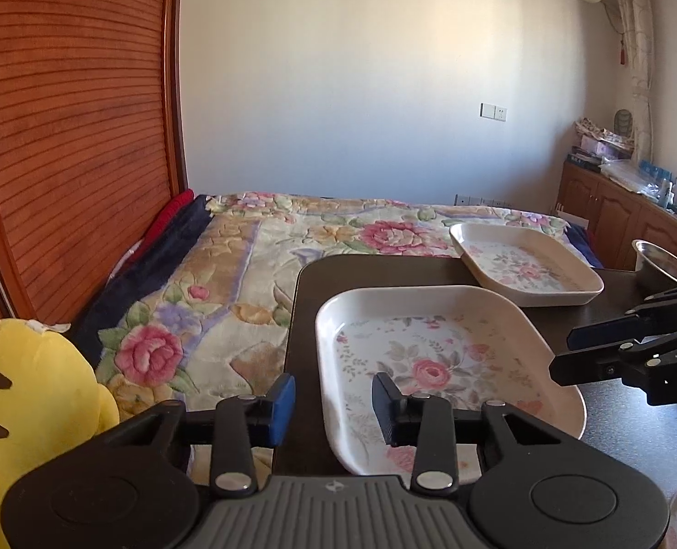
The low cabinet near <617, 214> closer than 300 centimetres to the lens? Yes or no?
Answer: Yes
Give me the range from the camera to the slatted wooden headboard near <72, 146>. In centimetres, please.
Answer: About 47.6 centimetres from the camera.
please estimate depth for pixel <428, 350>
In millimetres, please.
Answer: It's roughly 199 millimetres from the lens.
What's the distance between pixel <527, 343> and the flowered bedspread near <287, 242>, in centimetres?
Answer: 79.0 centimetres or so.
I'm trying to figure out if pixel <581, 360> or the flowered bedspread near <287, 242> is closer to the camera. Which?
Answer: Pretty sure it's pixel <581, 360>.
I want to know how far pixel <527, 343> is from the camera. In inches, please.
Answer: Its depth is about 7.4 inches.
